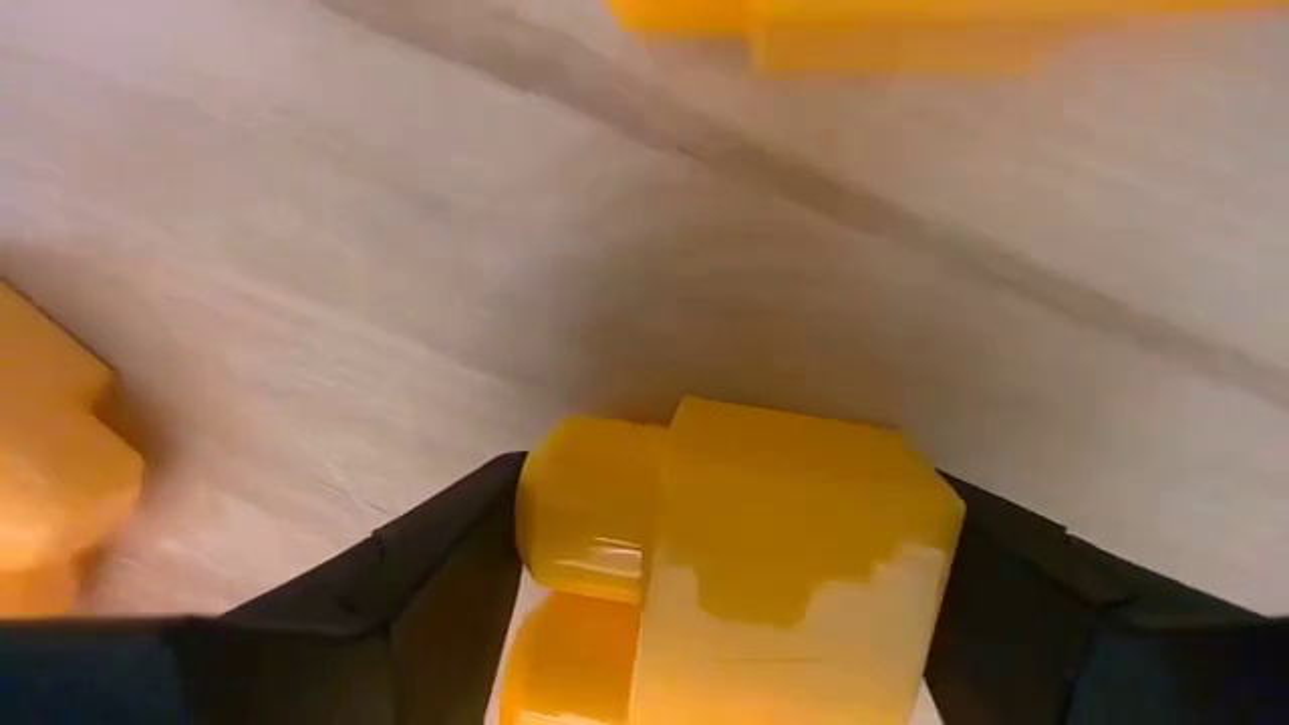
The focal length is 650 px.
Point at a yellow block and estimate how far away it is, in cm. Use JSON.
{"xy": [780, 516], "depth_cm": 7.7}
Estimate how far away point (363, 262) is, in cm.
9.6
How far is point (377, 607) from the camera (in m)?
0.056
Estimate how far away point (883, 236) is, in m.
0.086
